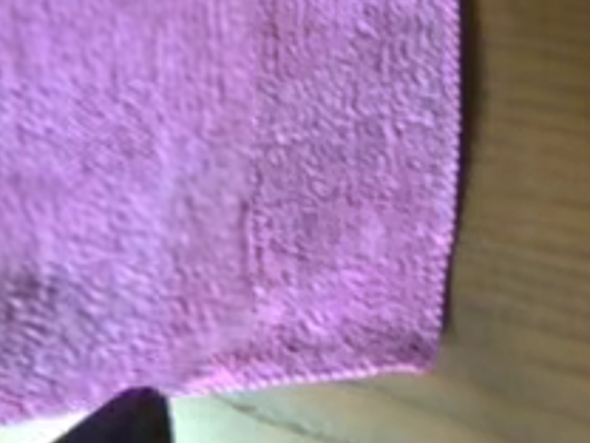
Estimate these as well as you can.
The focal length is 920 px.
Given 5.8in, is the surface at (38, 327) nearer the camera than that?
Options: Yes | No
No

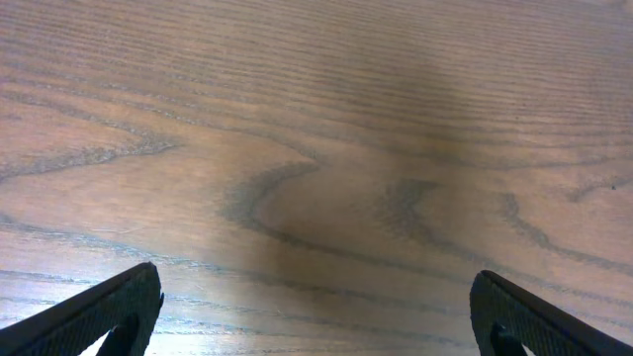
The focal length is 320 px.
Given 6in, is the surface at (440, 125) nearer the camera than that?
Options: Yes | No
No

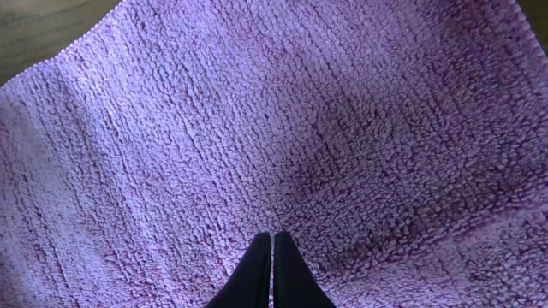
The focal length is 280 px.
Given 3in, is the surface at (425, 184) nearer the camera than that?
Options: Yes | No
No

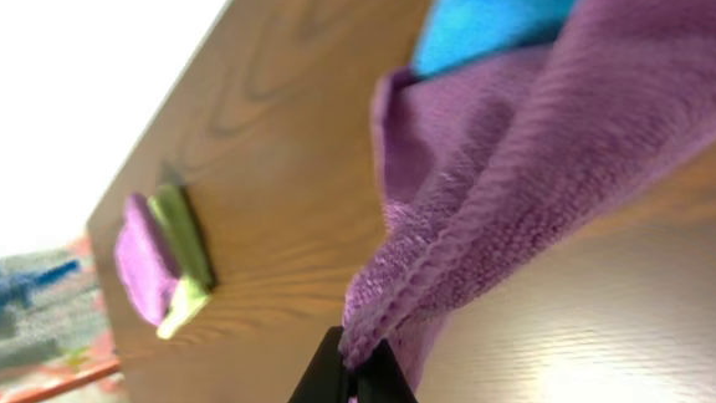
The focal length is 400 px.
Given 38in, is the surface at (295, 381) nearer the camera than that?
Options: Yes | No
Yes

